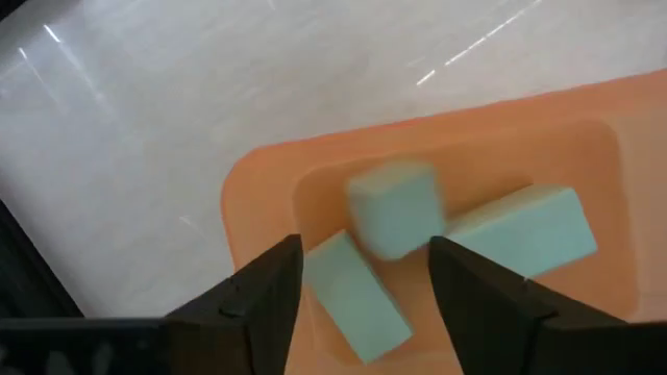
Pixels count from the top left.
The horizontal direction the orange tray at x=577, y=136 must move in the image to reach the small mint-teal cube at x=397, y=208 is left.
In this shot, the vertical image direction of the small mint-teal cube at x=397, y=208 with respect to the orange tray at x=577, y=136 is down.
